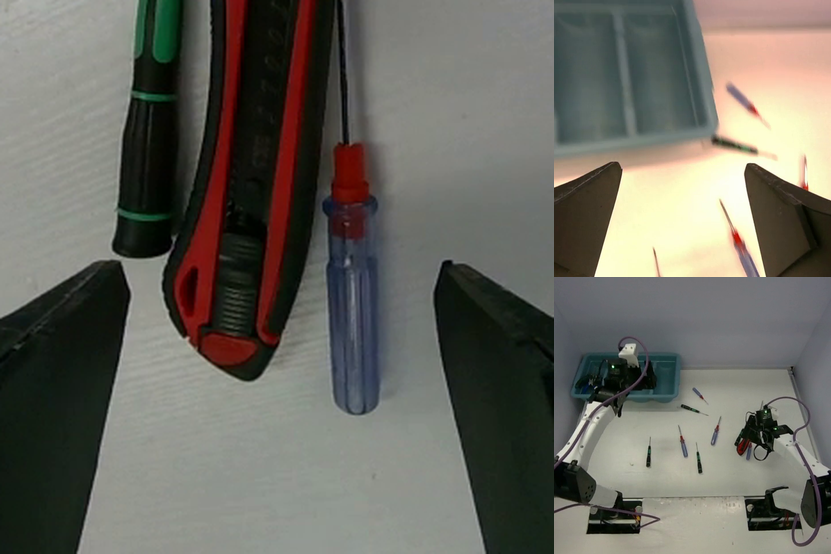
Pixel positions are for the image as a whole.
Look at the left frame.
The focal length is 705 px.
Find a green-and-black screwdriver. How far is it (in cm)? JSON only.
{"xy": [145, 97], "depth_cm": 19.5}
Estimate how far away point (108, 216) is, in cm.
22.1
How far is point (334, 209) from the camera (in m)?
0.195
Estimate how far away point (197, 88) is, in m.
0.203
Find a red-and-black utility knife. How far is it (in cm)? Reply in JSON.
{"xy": [257, 97], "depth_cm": 18.9}
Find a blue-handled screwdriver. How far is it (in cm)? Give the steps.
Position in the image: (354, 293)
Edge pixels: (324, 199), (374, 199)
Size in pixels = 374 − 324 = 50 px
Physical size ≈ 1.4 cm
Distance = focal length × physical size ÷ size in pixels = 705 × 1.4 ÷ 50 = 19.7 cm
